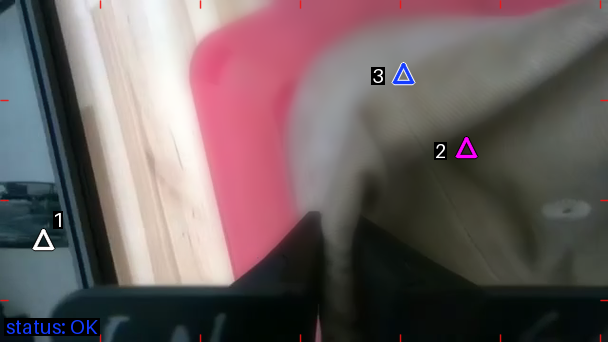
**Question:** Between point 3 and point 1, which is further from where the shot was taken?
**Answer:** Point 1 lies farther out.

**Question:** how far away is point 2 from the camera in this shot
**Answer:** It's about 13.4cm away.

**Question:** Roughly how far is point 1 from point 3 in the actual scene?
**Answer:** Somewhere around 134.9cm.

